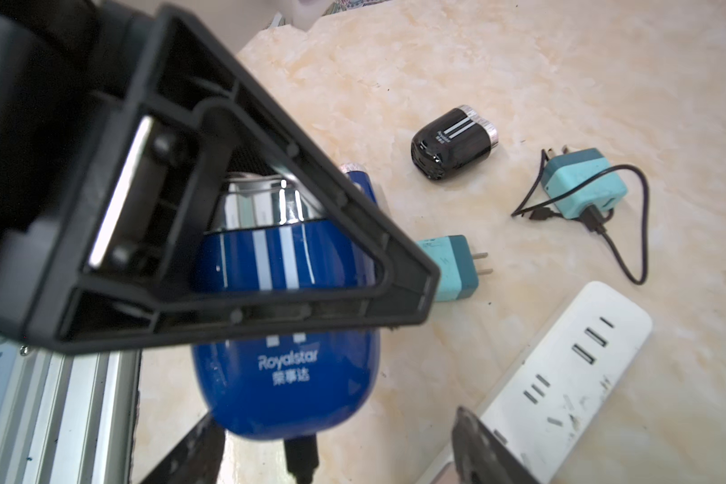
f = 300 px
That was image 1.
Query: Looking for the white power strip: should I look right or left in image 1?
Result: right
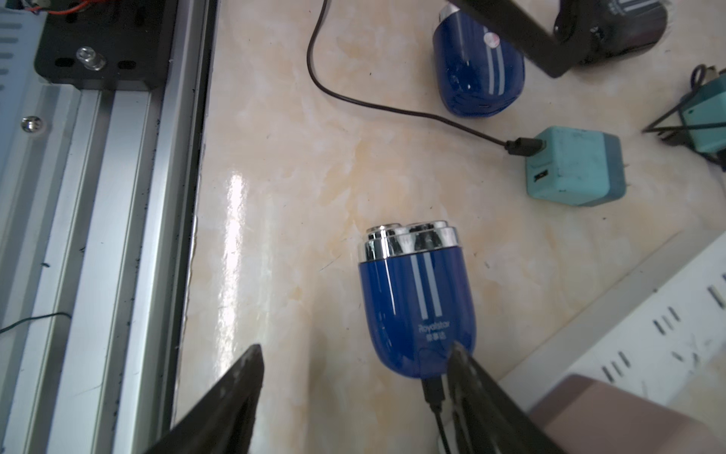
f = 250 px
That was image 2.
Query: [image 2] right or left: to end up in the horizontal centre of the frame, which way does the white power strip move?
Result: left
